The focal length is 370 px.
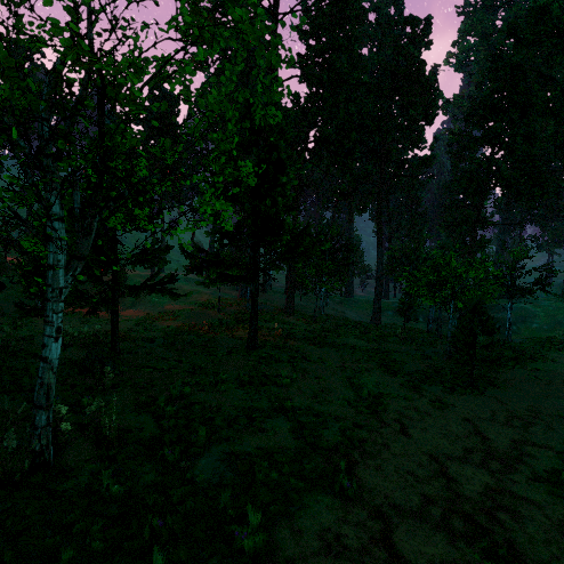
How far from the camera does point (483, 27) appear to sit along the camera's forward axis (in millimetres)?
58472

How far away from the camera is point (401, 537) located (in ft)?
19.5

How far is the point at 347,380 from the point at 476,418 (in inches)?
169

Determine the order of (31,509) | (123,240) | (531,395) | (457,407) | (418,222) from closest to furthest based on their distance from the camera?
(31,509)
(457,407)
(531,395)
(418,222)
(123,240)

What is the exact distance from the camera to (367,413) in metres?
11.3

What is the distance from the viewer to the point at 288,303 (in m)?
33.3

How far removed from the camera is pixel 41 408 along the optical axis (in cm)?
659

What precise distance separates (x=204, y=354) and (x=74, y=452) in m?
8.01

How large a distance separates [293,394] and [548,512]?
22.8ft

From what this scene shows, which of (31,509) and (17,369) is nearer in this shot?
(31,509)

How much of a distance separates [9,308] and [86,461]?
3320 centimetres

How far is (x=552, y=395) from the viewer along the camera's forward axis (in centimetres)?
1410

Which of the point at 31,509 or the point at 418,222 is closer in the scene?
the point at 31,509

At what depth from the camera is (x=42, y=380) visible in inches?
260

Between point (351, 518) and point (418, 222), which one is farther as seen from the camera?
point (418, 222)

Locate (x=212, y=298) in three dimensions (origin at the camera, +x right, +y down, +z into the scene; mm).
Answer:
(-7645, 1918, 39462)

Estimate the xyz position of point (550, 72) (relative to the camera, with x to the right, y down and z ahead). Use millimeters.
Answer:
(35843, -27914, 52804)

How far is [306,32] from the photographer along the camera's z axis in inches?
1306

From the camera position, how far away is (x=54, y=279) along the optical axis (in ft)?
21.6

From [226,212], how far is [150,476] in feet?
21.4

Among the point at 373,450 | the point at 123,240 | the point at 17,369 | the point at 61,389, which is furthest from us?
the point at 123,240

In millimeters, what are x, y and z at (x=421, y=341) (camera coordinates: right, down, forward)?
(8356, 3690, 22524)

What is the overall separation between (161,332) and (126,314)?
1214 cm
